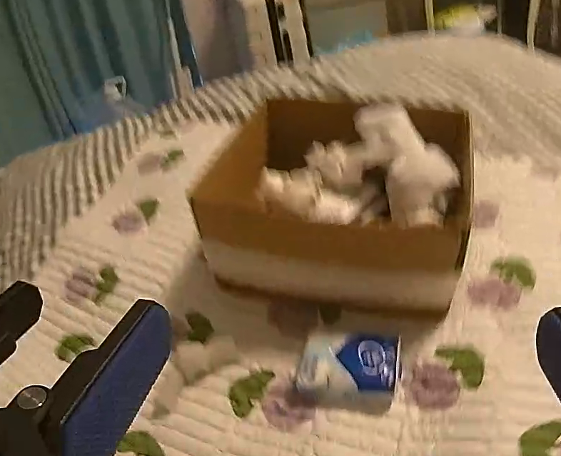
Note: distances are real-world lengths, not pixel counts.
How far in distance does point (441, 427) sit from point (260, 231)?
19.5cm

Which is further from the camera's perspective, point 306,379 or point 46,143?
point 46,143

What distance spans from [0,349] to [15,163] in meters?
0.71

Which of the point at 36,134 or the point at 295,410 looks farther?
the point at 36,134

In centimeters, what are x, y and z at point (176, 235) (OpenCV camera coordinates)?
(-11.5, 0.9, 47.8)

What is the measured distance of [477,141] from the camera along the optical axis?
50.9 centimetres

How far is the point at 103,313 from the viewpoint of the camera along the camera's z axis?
1.388 ft

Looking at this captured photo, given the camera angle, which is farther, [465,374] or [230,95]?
[230,95]

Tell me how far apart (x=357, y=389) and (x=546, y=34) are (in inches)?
100.82

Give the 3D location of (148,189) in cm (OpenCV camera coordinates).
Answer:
(-16.9, -4.5, 54.2)

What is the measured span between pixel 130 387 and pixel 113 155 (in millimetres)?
584

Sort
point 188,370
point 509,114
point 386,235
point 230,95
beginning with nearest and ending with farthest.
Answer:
1. point 386,235
2. point 188,370
3. point 509,114
4. point 230,95

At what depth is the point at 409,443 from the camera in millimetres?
273

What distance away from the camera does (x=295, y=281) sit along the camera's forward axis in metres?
0.36

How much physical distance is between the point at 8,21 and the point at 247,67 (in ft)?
4.23

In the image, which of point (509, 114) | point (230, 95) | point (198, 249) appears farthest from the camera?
point (230, 95)

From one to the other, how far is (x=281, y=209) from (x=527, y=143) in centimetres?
32.8

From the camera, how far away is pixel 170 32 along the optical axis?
6.575ft

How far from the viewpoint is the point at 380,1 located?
1.81 meters

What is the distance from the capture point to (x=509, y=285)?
1.134ft

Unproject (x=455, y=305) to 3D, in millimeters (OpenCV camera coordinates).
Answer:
(147, 69, 353)

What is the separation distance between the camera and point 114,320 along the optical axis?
16.46 inches

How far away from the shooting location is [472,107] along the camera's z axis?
0.56m
